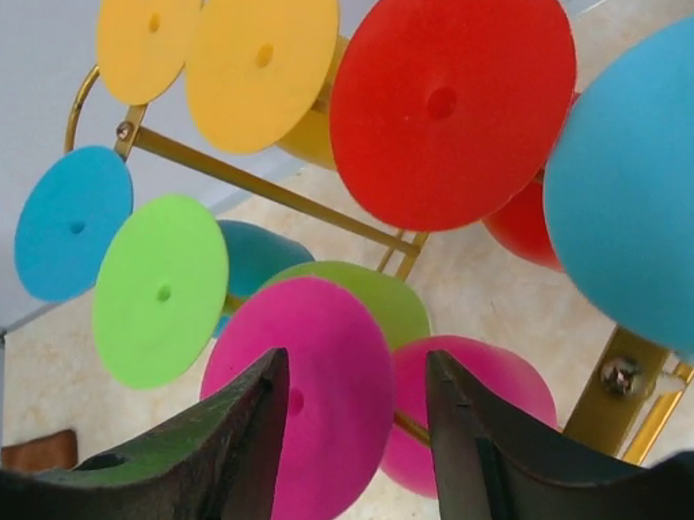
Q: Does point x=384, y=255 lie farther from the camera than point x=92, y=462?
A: yes
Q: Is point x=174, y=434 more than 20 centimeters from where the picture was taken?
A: no
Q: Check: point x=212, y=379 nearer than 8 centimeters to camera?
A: no
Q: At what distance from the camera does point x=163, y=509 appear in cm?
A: 5.4 centimeters from the camera.
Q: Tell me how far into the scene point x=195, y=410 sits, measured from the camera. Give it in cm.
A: About 9.6 centimeters from the camera.
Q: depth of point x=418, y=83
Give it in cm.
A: Point x=418, y=83 sits about 15.0 centimeters away.
